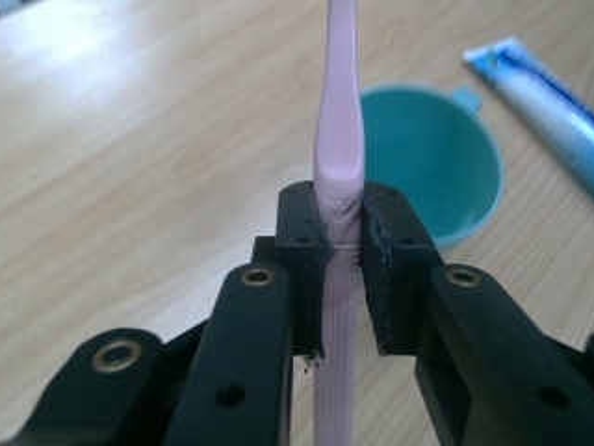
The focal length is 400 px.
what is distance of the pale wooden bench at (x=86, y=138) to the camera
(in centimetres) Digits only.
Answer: 29.4
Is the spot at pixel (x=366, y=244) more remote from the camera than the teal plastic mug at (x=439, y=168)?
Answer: No.
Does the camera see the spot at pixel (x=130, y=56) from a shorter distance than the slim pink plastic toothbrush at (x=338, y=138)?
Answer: No.
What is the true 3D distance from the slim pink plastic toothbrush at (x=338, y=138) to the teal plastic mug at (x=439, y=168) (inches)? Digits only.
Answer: 6.4
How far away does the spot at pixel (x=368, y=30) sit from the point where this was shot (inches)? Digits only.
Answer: 14.1
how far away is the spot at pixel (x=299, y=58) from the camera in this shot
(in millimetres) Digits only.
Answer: 338
